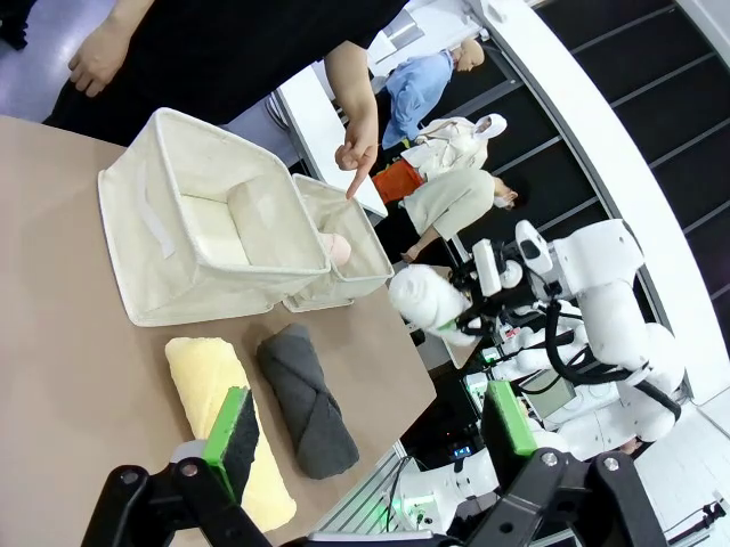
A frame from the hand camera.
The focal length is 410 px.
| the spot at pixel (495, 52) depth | 407.0 cm |
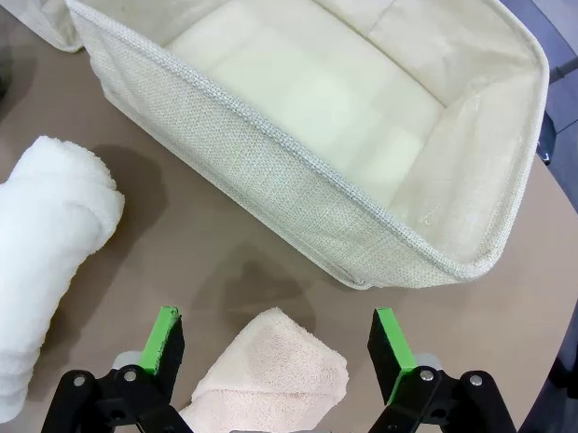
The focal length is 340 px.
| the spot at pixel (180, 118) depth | 16.4 cm |
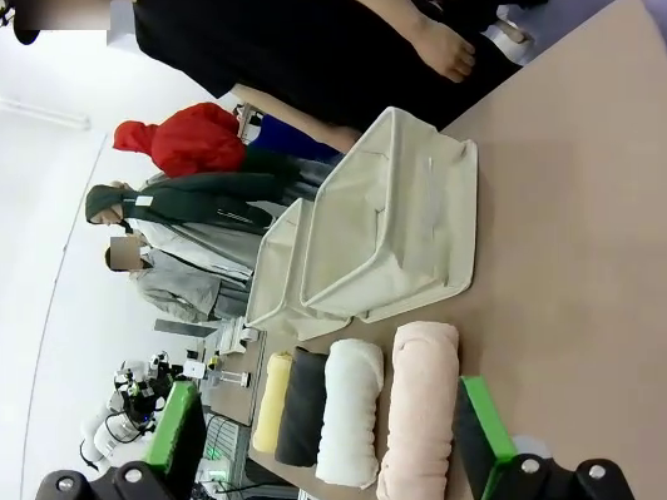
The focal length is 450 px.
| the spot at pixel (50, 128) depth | 406.5 cm |
